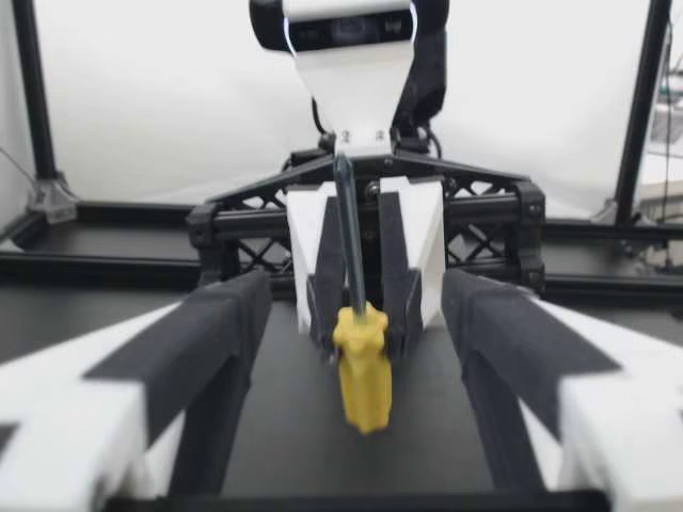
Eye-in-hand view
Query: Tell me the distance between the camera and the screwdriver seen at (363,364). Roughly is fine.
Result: Depth: 18 cm.
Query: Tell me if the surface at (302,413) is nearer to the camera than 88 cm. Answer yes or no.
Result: yes
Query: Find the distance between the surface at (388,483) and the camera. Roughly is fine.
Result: The depth is 45 cm.
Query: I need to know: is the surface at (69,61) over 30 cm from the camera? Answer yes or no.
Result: yes
